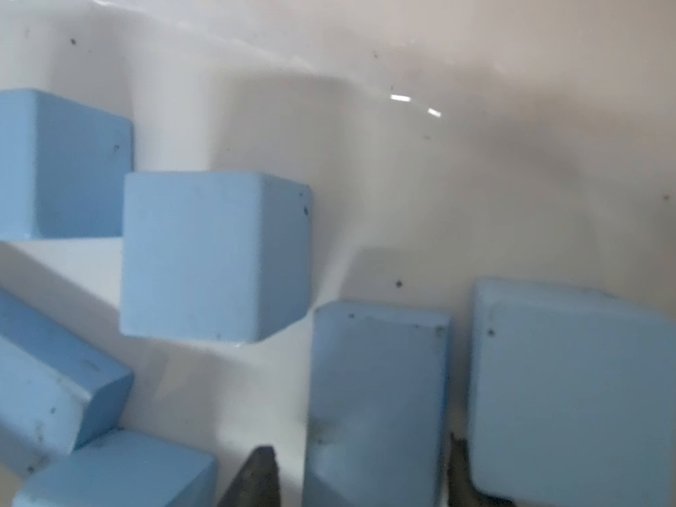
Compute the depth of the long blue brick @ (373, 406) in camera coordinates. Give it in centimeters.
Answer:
~9.7 cm
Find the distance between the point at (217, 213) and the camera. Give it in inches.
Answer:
~3.5 in
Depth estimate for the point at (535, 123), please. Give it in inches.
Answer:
~3.8 in
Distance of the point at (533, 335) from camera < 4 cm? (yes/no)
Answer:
no
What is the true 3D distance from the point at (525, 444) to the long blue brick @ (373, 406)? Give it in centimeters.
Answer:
~3.2 cm
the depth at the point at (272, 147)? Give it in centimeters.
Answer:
~11.1 cm
